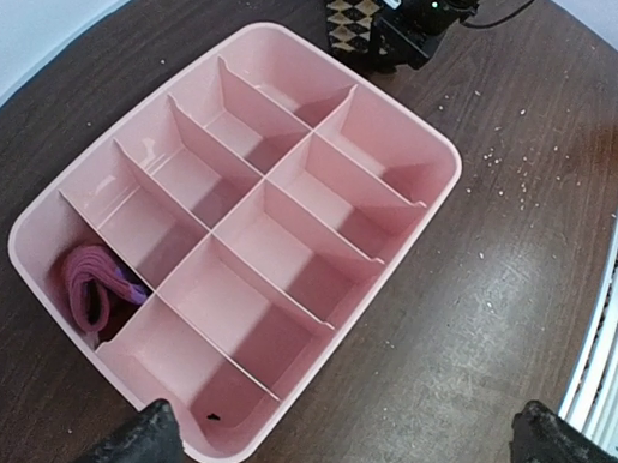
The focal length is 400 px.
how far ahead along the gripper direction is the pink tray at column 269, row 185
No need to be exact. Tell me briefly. 23 cm from the fingertips.
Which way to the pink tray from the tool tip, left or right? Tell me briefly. The pink tray? left.
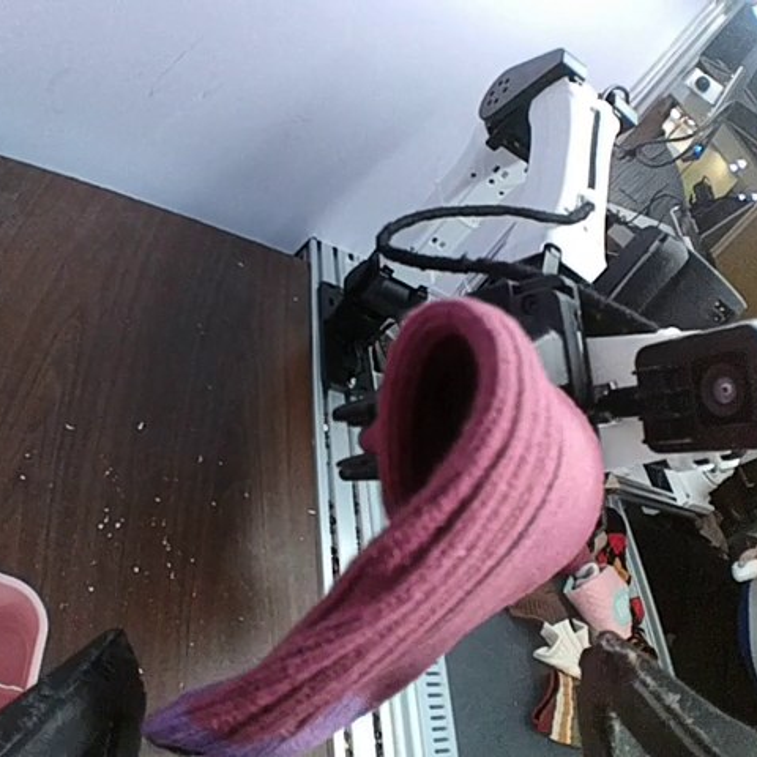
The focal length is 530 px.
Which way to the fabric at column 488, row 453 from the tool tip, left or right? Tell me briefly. The fabric at column 488, row 453? right.
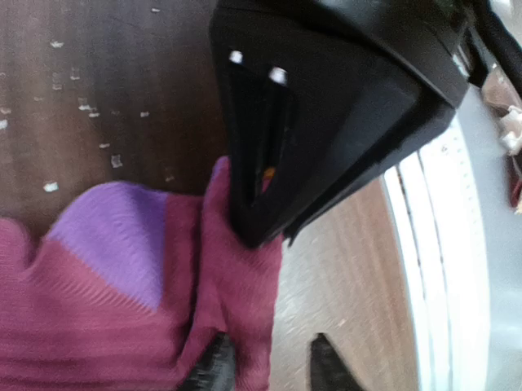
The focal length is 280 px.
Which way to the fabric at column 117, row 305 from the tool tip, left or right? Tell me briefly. The fabric? left.
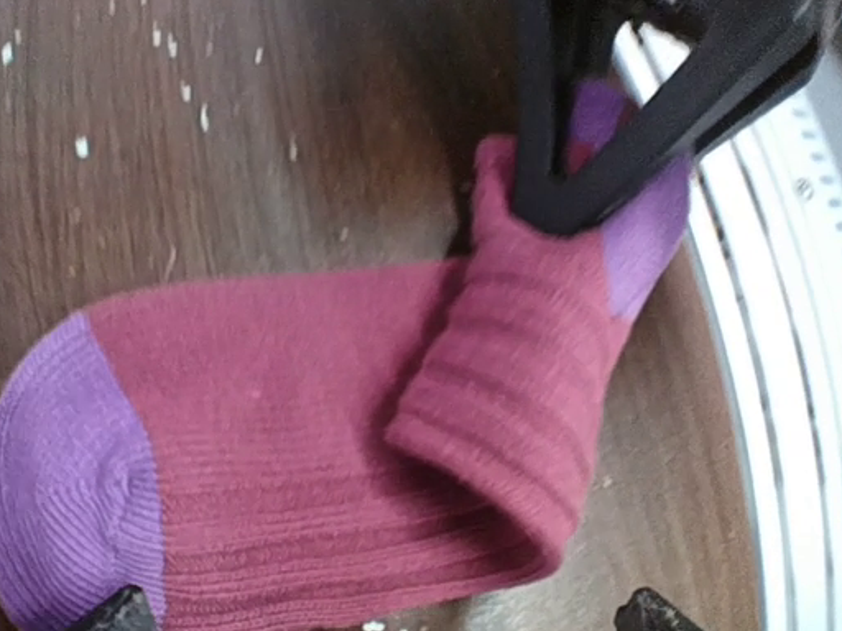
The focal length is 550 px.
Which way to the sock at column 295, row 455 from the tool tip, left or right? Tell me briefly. The sock? left.
